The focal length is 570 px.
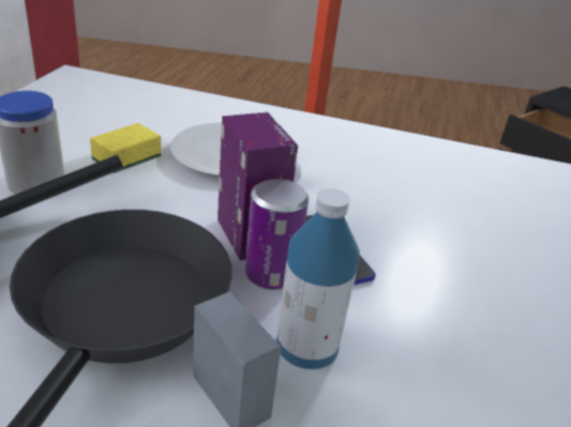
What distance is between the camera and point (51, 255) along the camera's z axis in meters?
0.668

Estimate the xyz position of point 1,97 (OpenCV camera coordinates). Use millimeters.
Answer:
(-386, -158, 758)

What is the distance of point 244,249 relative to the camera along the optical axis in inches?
28.60

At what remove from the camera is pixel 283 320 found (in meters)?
0.588

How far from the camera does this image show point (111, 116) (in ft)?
3.432

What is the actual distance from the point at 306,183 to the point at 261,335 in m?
0.446

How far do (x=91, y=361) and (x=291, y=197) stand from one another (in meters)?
0.274

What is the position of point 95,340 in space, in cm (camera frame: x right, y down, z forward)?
(-19.9, 13.4, 59.3)

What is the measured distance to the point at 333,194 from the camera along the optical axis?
1.725ft

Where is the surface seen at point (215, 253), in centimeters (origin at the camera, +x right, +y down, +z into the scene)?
(-8.4, 4.8, 68.6)

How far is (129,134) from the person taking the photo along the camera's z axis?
910 millimetres

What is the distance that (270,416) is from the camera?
0.542 metres

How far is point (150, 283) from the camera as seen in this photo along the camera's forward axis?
0.676m

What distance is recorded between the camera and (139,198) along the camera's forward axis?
0.830m
